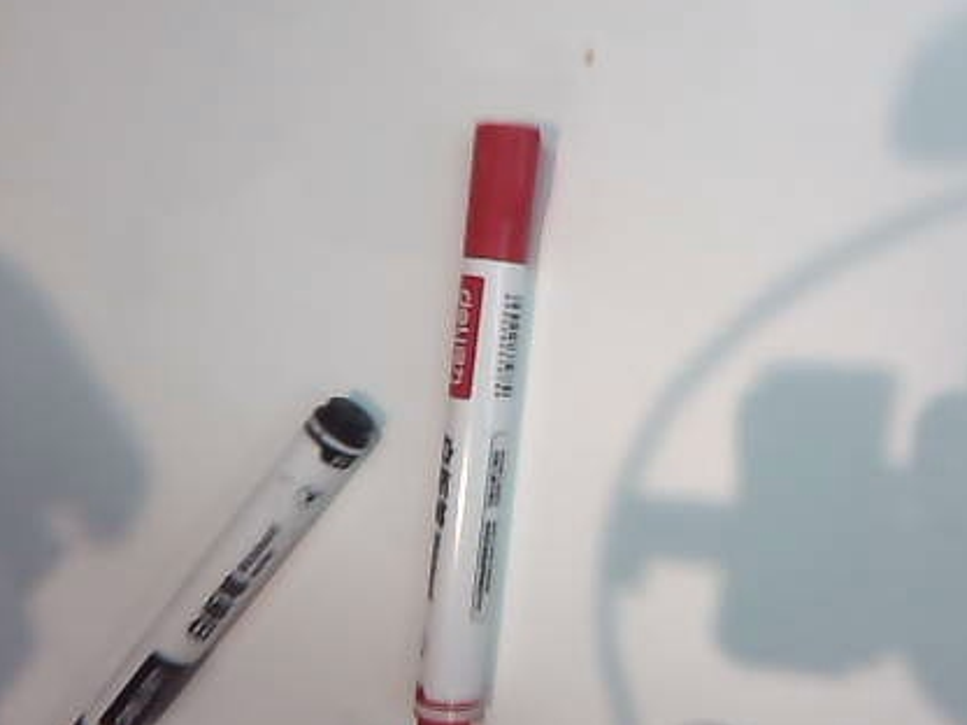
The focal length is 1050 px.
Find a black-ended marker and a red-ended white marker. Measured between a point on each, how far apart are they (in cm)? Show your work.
Black-ended marker: at (335, 438), depth ≈ 25.4 cm
Red-ended white marker: at (486, 370), depth ≈ 24.3 cm
Gap across the image ≈ 4.1 cm
Depth gap = 25.4 - 24.3 = 1.1 cm
Total distance = √(gap across the image² + depth gap²) = √(4.1² + 1.1²) = 4.2 cm
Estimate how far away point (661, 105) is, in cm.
24.1
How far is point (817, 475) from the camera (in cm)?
23.4
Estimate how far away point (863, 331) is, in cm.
23.0
